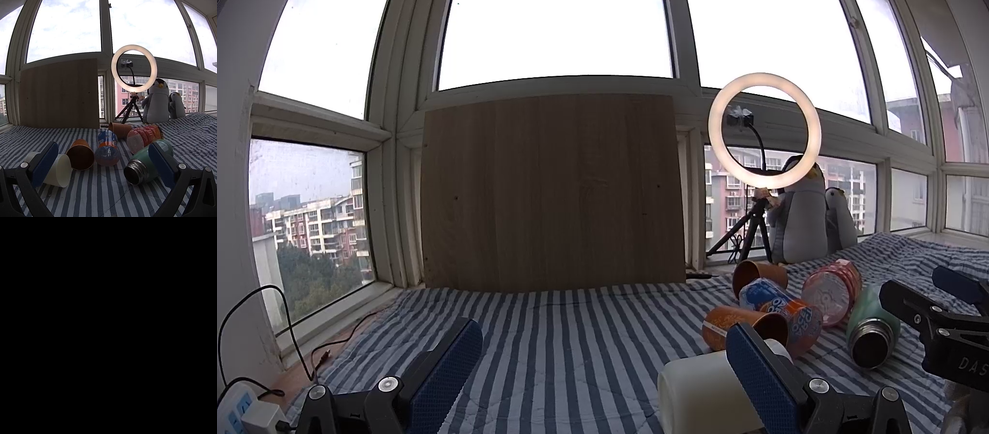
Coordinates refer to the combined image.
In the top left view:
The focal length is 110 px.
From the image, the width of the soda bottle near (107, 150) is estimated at 5.4 centimetres.
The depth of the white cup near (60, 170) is 17.7 centimetres.
